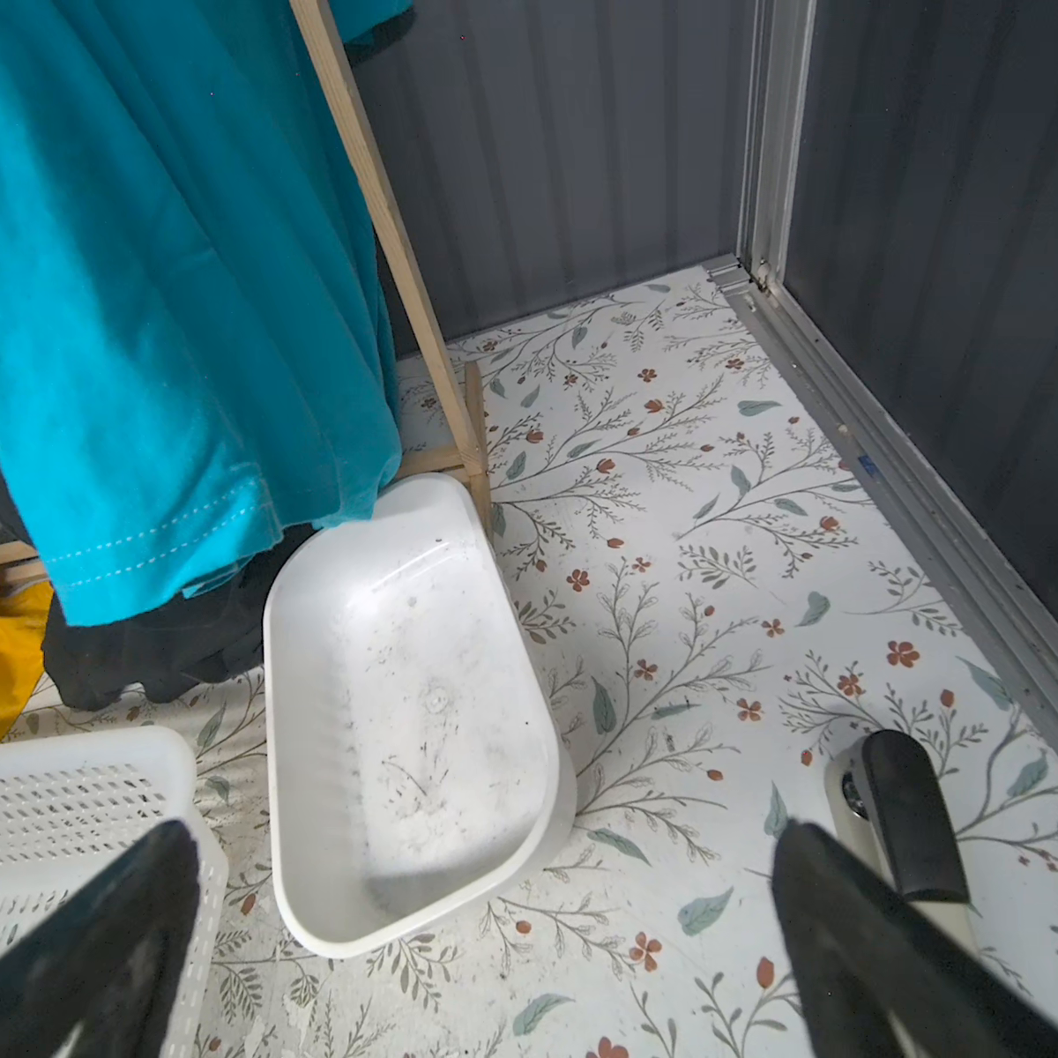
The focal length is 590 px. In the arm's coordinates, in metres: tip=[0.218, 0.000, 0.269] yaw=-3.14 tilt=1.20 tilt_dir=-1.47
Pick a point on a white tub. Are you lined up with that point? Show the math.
White tub: at (315, 642)
Where the gripper would land if lowered straight down: (624, 1010)
Offset right in the image ≈ -0.200 m
Offset up in the image ≈ 0.205 m
Image right, in the arm's axes = (cos(yaw), sin(yaw)) = (cos(-3.14), sin(-3.14)) = (-1.000, -0.002)
Image up, in the arm's axes = (-sin(yaw), cos(yaw)) = (0.002, -1.000)
Move = offset right × image right + offset up × image up = -0.200 × (-1.000, -0.002) + 0.205 × (0.002, -1.000) = (0.200, -0.205) m
Target = tip + move = (0.218, 0.000) + (0.200, -0.205) = (0.418, -0.205) m
Distance to move = √(0.200² + (-0.205)²) = 0.286 m
Lined up (within 0.02 m)? 0.286 ≥ 0.02, so no
